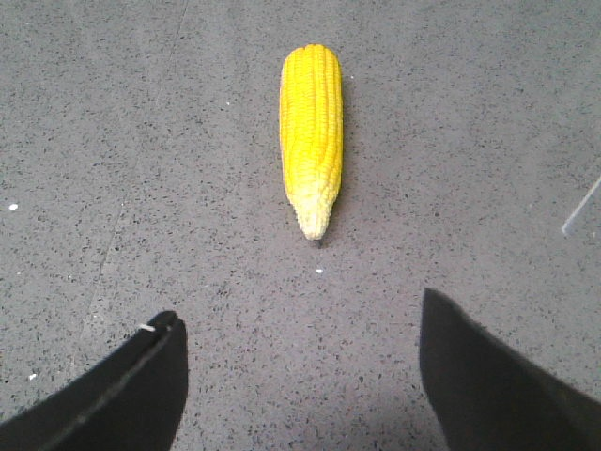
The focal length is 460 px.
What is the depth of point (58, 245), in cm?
32.6
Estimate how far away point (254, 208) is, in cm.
35.1
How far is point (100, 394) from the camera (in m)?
0.08
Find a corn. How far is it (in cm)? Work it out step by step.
Location: (312, 79)
Opposite edges: (280, 142), (342, 142)
Size in the image = 342 - 280 = 62 px
Real size ≈ 4.6 cm
Depth = focal length × real size / size in the image = 460 × 4.6 / 62 = 34.1 cm
